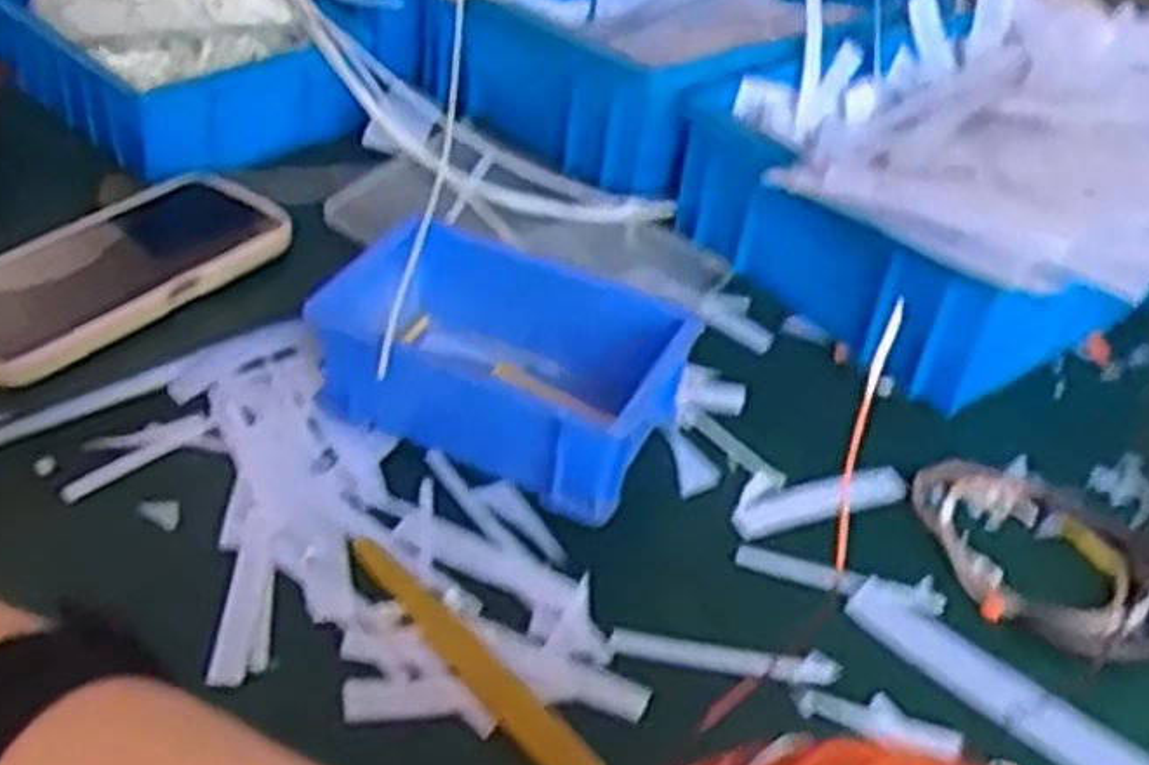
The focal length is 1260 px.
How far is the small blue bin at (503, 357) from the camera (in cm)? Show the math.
Endpoints: (329, 279), (664, 428)
Real span ≈ 15.7 cm
Span in the image = √((664 − 329)² + (428 − 279)²) = 367 px
Distance from the camera = focal length × real span ÷ span in the image = 1260 × 15.7 ÷ 367 = 53.9 cm
